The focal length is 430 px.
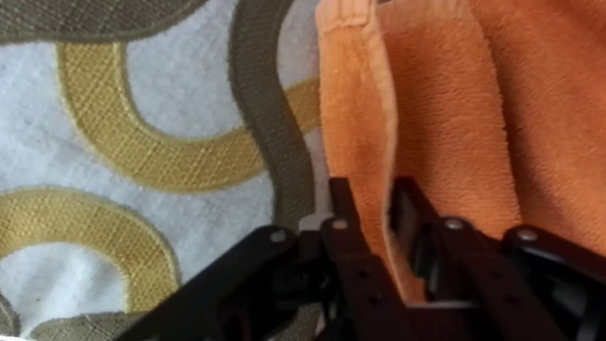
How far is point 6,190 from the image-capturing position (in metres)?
0.15

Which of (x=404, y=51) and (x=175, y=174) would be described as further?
(x=404, y=51)

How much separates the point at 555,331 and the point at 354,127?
11.2 cm

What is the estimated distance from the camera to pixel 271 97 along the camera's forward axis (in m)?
0.18

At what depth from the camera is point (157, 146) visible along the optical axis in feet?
0.52

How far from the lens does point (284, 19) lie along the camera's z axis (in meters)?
0.18

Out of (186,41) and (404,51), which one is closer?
(186,41)

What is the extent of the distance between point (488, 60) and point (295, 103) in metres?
0.08

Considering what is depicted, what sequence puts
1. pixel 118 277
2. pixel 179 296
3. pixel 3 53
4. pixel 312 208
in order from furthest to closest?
pixel 312 208 → pixel 118 277 → pixel 3 53 → pixel 179 296

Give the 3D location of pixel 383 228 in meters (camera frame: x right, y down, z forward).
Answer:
(0.031, 0.022, 0.168)

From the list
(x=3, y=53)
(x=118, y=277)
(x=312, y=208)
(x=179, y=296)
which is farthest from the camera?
(x=312, y=208)

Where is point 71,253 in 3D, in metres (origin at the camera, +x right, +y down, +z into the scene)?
(-0.086, 0.031, 0.159)

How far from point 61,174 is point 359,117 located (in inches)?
4.47

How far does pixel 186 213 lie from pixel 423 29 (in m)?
0.12

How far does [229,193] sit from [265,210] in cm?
1.7

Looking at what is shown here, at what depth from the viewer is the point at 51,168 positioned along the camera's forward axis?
0.488ft

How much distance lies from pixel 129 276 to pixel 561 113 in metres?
0.19

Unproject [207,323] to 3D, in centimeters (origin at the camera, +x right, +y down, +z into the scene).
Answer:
(-2.0, 3.1, 8.9)

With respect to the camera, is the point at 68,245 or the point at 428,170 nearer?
the point at 68,245

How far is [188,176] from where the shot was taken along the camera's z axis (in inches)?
6.37

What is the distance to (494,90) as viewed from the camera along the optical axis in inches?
6.85

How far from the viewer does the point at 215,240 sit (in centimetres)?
17.0

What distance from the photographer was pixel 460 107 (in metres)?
0.17
